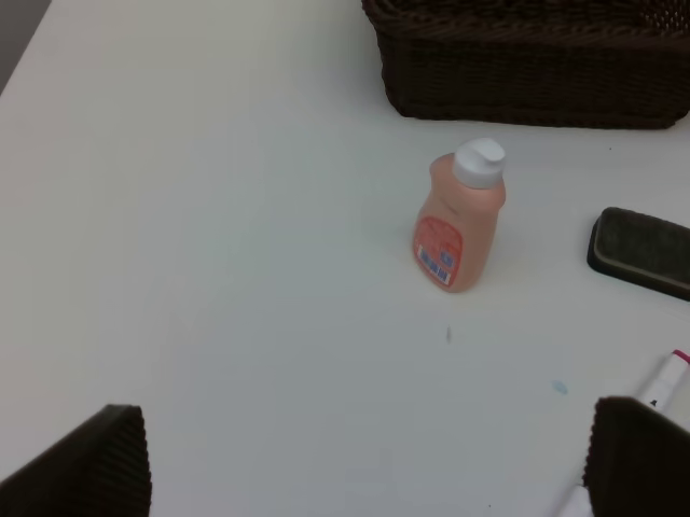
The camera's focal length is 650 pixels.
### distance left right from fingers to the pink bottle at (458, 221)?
58 mm right.

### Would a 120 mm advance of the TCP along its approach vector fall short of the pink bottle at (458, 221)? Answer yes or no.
Yes.

